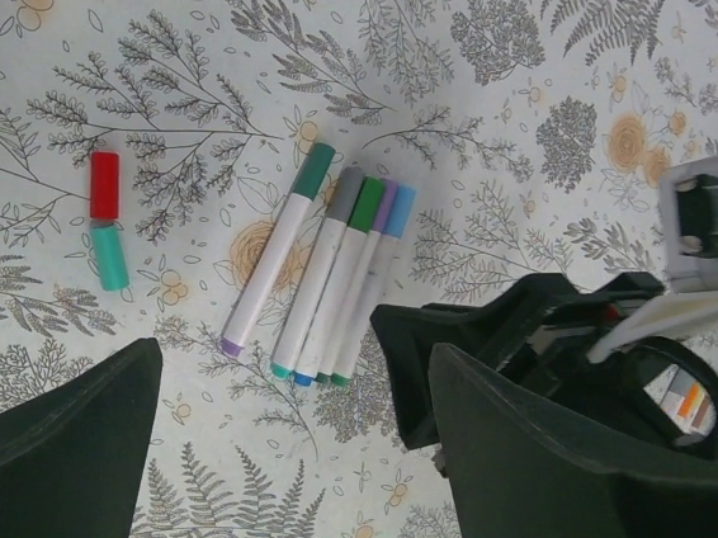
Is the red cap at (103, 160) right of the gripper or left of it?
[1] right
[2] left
[2] left
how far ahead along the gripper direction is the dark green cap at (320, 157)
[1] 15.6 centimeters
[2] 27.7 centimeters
[1] 15.6 centimeters
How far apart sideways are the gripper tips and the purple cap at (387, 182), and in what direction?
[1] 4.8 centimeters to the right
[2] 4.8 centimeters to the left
[1] 4.8 centimeters to the right
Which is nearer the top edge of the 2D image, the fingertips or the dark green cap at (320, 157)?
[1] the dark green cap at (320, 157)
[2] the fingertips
[1] the dark green cap at (320, 157)
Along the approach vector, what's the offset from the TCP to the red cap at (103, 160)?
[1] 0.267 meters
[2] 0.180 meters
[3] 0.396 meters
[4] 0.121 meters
[4] 0.121 meters
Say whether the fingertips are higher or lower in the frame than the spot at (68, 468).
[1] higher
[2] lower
[1] higher
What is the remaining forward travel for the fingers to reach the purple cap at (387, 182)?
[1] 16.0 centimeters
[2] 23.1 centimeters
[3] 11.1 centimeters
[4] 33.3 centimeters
[1] 16.0 centimeters
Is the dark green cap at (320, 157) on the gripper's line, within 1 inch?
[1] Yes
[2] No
[2] No
